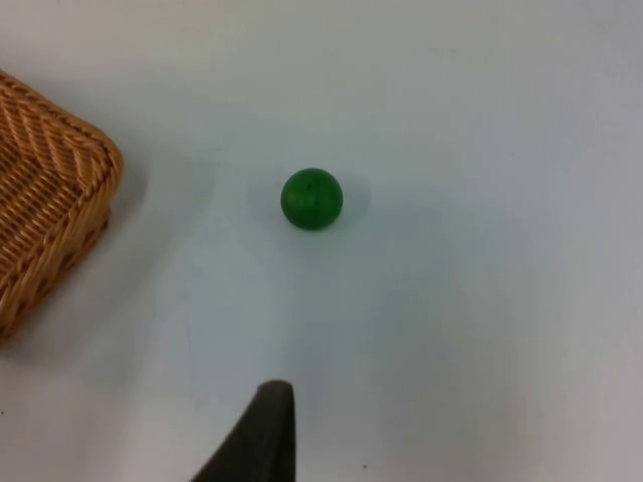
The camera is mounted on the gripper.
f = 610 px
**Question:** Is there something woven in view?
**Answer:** Yes, there is.

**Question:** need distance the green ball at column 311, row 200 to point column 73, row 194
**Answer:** Approximately 18.1 centimetres.

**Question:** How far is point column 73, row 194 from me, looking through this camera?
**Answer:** Approximately 45.9 centimetres.

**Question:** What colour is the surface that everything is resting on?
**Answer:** The surface is a pale grey-white.

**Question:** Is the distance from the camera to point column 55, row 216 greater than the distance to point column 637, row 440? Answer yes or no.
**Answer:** Yes.

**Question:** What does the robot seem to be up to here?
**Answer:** Possibly putting a ball in a basket.

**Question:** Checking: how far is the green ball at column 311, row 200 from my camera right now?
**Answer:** Approximately 42.3 centimetres.

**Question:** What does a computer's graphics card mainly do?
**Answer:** It mainly produces the images shown on the screen.

